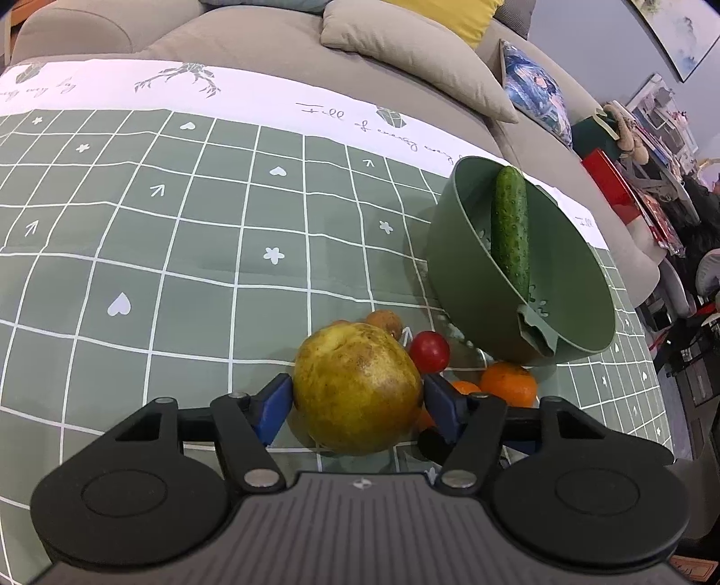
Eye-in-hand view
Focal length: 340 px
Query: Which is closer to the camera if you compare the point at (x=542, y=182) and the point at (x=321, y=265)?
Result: the point at (x=321, y=265)
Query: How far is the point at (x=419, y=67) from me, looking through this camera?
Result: ~20.9 in
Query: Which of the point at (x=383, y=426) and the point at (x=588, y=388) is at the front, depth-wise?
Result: the point at (x=383, y=426)
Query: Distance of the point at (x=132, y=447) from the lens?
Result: ~2.3 in
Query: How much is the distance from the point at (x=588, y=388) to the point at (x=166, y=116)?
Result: ~20.9 in
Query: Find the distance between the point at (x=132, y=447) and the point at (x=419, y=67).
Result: ~27.5 in
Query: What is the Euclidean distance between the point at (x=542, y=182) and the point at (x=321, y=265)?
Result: ~23.6 in
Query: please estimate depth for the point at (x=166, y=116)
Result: ~10.0 in
